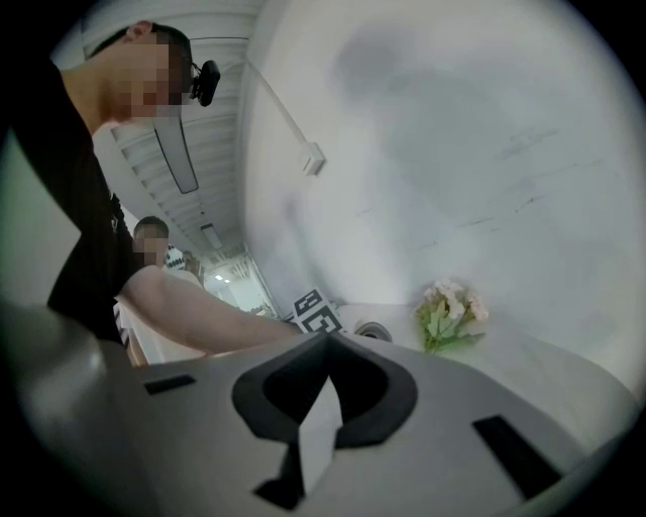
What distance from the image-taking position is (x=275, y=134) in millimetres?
645

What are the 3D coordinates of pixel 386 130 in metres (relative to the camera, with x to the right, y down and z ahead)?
(0.139, -0.291, 0.282)

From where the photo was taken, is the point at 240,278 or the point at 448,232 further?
the point at 240,278

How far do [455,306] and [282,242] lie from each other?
44.30 inches

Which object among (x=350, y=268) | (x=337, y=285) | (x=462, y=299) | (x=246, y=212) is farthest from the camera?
(x=246, y=212)

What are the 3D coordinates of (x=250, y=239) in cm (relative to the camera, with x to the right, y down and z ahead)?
(-129.9, -27.5, 246.3)

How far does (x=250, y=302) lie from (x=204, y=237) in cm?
282.6

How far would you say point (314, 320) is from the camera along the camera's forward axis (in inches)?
9.48

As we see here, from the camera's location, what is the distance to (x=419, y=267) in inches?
14.29

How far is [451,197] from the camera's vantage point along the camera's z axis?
24.3cm

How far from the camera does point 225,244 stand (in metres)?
3.628

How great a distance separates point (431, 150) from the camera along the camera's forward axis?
0.233 m

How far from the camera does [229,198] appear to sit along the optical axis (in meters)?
2.249

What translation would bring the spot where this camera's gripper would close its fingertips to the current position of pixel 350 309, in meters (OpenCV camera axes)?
(0.115, 0.184, 0.539)

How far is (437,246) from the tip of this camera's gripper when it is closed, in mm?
338

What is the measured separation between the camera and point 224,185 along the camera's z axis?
6.219 ft

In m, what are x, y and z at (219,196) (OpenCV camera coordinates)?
(-1.702, -0.949, 2.053)

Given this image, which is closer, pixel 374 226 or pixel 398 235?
pixel 398 235

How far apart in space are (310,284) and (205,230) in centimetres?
229.0

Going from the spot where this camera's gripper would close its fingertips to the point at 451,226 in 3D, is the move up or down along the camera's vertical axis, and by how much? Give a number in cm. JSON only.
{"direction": "up", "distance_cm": 11.4}

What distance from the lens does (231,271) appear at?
4810 mm

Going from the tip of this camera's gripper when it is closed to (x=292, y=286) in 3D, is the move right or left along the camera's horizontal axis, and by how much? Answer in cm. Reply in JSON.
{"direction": "left", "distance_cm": 32.3}

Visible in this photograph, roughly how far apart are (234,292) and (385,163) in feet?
18.632

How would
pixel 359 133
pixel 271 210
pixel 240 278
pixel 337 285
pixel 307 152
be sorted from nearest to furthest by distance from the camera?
pixel 359 133, pixel 307 152, pixel 337 285, pixel 271 210, pixel 240 278

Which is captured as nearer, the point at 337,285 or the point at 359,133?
the point at 359,133

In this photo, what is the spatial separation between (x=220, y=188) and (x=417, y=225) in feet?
8.430

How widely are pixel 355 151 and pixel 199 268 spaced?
13.151ft
